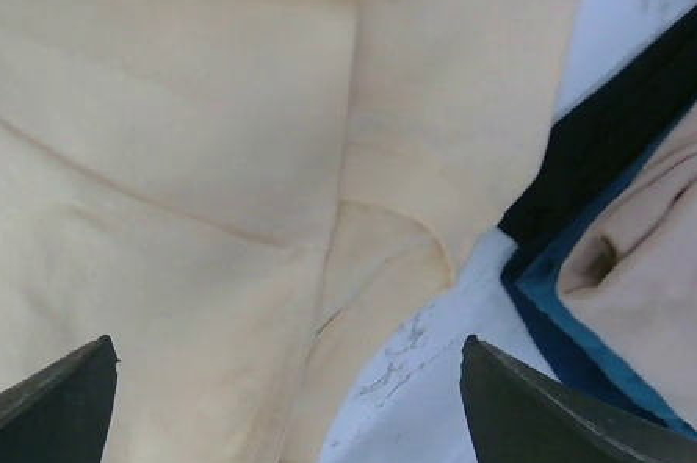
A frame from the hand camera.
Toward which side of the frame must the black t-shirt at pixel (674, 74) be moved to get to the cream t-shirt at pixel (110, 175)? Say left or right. left
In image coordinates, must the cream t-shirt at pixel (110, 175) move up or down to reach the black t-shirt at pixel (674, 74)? up
